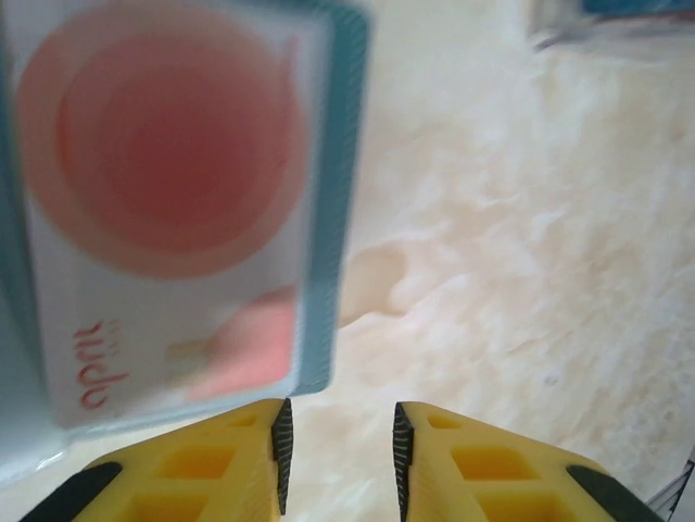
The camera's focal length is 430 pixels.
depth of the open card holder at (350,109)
10 cm
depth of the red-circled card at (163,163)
8 cm
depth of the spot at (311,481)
15 cm
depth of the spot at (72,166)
8 cm
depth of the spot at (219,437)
7 cm
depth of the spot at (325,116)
10 cm
